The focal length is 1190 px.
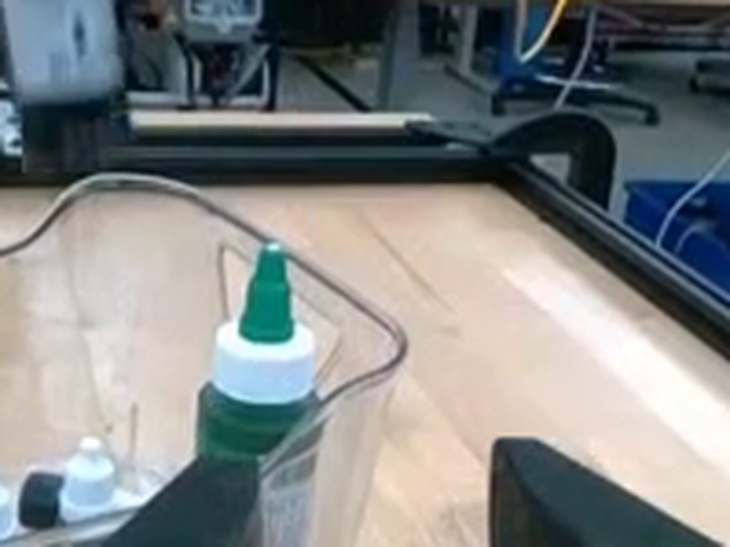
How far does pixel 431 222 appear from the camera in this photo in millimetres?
729

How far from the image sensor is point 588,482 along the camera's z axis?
97 millimetres

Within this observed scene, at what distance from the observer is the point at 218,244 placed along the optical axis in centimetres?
39.9

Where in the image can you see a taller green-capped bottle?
(258, 468)

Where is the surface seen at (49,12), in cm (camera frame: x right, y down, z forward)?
(-8.9, -7.3, 32.8)

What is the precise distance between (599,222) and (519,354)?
16.7 cm

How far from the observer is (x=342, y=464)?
32.0 centimetres

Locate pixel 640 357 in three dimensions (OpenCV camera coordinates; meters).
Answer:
(0.128, 0.040, 0.574)

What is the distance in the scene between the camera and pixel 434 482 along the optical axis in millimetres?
453

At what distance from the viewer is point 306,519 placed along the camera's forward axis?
1.054 ft

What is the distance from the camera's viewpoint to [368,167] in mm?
788

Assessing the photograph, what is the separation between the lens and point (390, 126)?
0.84 metres
